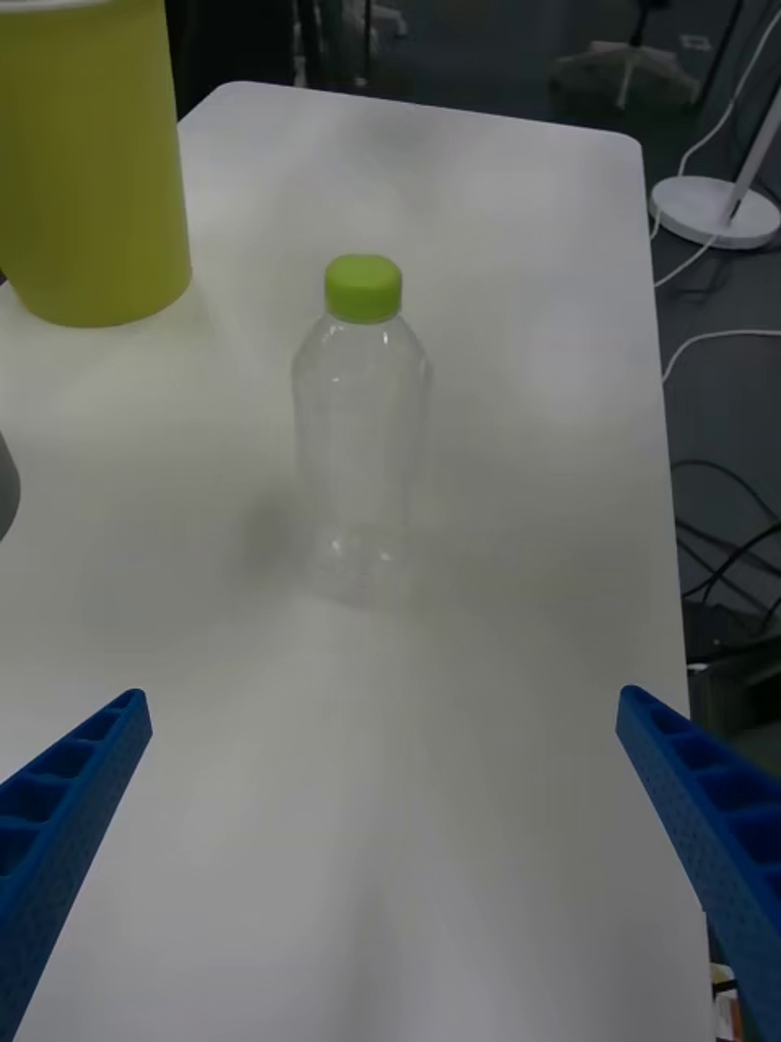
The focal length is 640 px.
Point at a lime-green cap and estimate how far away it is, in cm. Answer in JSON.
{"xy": [350, 287], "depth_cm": 24.7}
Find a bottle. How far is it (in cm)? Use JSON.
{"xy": [362, 388], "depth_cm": 27.1}
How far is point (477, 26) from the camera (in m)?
3.671
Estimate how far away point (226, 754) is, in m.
0.337
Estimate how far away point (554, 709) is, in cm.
36.1
